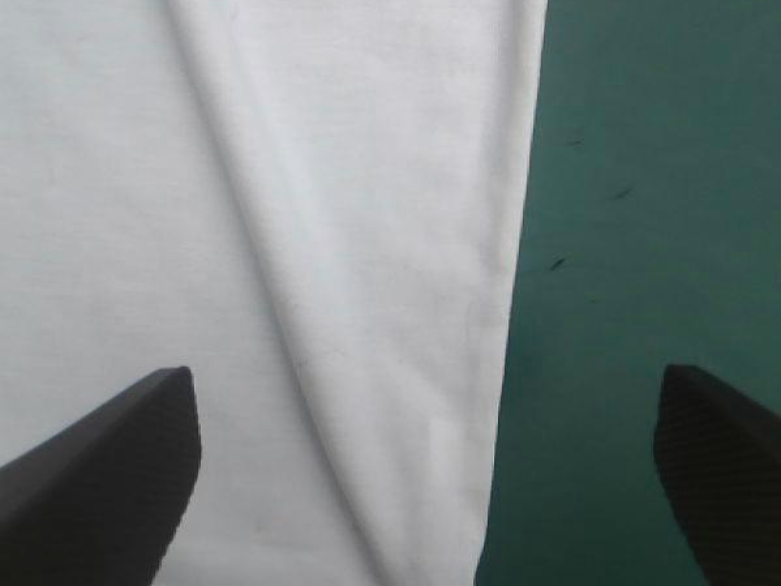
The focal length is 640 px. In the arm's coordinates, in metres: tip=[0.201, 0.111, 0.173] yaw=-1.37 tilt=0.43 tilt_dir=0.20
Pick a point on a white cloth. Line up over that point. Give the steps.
White cloth: at (265, 165)
Where the gripper would land: (418, 358)
Gap right in the image ≈ -0.054 m
Gap up in the image ≈ 0.063 m
Image right, in the arm's axes = (cos(yaw), sin(yaw)) = (cos(-1.37), sin(-1.37)) = (0.199, -0.980)
Image up, in the arm's axes = (-sin(yaw), cos(yaw)) = (0.980, 0.199)
Move = gap right × image right + gap up × image up = -0.054 × (0.199, -0.980) + 0.063 × (0.980, 0.199) = (0.051, 0.065) m
Target = tip + move = (0.201, 0.111) + (0.051, 0.065) = (0.252, 0.176) m
Length of the move = √(0.051² + 0.065²) = 0.083 m
Lined up already (within 0.02 m)? 0.083 ≥ 0.02, so no
